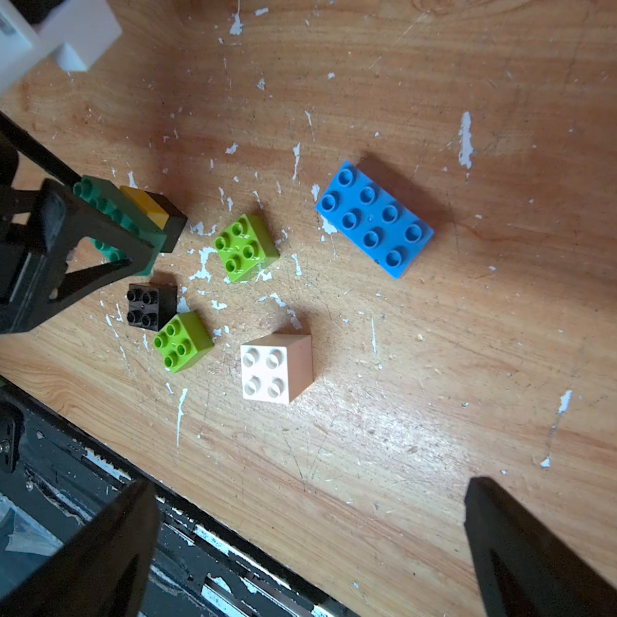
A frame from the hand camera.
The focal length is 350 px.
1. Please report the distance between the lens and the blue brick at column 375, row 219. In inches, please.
7.6 inches
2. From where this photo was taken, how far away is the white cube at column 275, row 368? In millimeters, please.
201 millimeters
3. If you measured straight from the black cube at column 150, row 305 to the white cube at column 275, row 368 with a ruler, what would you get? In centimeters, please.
13.2 centimeters
